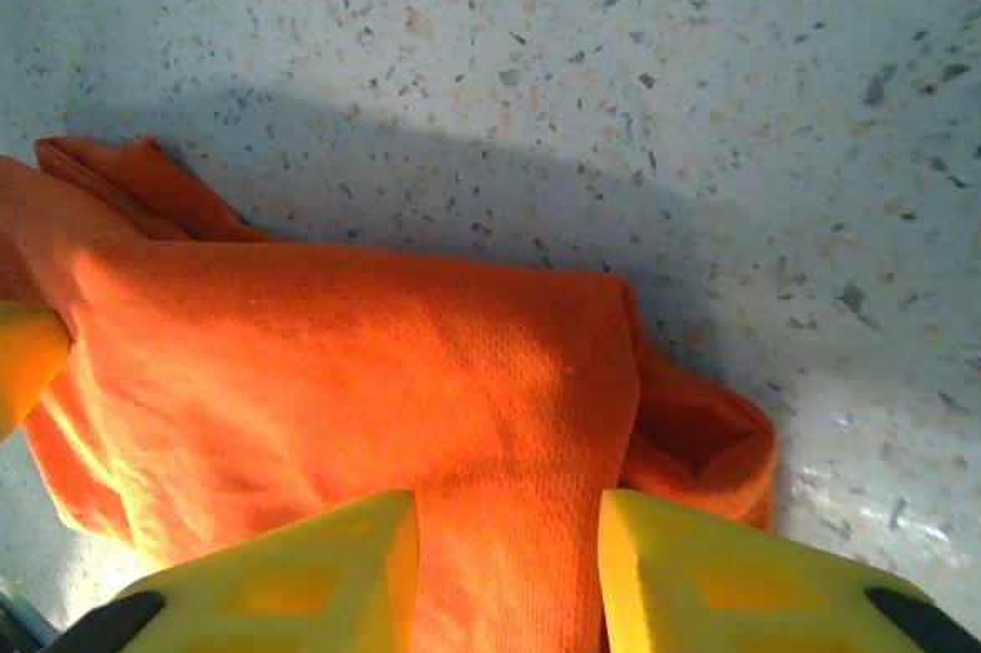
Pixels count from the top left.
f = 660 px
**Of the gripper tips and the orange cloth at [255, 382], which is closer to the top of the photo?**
The orange cloth at [255, 382].

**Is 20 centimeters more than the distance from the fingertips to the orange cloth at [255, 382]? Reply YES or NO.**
YES.

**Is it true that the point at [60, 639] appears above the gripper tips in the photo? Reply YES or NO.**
NO.

